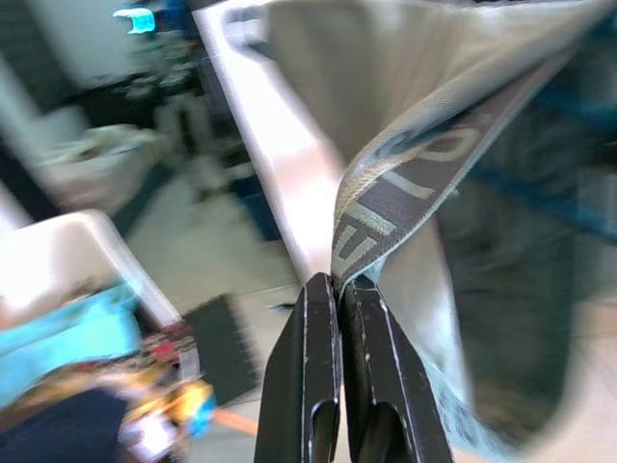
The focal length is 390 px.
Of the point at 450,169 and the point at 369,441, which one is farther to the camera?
the point at 450,169

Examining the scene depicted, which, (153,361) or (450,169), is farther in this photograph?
(153,361)

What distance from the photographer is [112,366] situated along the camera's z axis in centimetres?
64.6

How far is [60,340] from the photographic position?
632mm

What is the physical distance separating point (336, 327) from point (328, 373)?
11 mm

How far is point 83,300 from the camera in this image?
71.4 centimetres

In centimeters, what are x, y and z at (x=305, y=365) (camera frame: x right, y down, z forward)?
(-0.1, 2.4, 7.0)

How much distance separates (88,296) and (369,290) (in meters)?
0.78

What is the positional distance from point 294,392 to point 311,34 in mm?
176

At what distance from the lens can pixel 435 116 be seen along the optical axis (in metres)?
0.12

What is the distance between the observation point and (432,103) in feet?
0.40

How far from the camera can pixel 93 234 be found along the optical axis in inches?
29.92

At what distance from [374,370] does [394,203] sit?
5.2 cm

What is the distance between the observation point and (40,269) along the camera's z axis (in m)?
0.78

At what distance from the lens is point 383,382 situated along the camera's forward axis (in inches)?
2.68

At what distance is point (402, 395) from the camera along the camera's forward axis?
0.07 meters

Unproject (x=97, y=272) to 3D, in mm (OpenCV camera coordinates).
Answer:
(-421, 87, 779)

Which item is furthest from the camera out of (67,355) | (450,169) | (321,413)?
(67,355)

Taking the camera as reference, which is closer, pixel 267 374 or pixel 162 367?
pixel 267 374

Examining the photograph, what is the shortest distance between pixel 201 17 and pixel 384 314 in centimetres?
98.6

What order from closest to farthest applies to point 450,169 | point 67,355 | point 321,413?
point 321,413
point 450,169
point 67,355

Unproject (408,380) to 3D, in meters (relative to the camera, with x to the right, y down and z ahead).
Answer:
(0.018, 0.027, 0.069)
